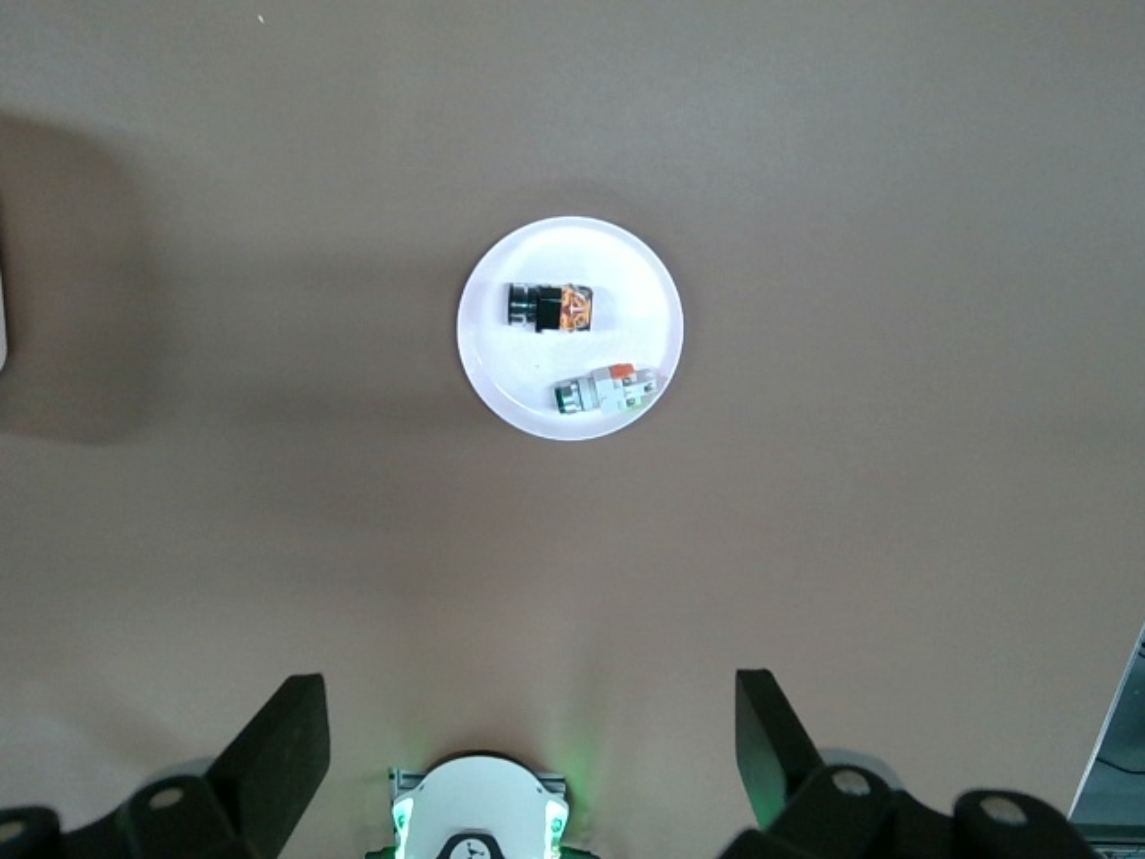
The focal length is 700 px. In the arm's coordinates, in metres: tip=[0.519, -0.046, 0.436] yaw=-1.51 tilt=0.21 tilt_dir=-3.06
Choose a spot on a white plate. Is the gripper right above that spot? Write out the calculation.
White plate: at (514, 365)
Spot straight below the gripper: (554, 333)
Offset right in the picture ≈ -0.034 m
Offset up in the picture ≈ -0.027 m
Picture right, in the arm's axes = (cos(yaw), sin(yaw)) = (cos(-1.51), sin(-1.51)) = (0.061, -0.998)
Picture up, in the arm's axes = (-sin(yaw), cos(yaw)) = (0.998, 0.061)
Move = offset right · picture right + offset up · picture up = -0.034 · (0.061, -0.998) + (-0.027) · (0.998, 0.061) = (-0.029, 0.032) m
Goal = tip + move = (0.519, -0.046) + (-0.029, 0.032) = (0.490, -0.014) m
Distance to move = √((-0.029)² + 0.032²) = 0.043 m
Lined up (within 0.02 m)? 0.043 ≥ 0.02, so no
